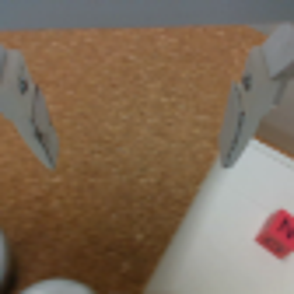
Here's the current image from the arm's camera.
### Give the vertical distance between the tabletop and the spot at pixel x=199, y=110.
0 mm

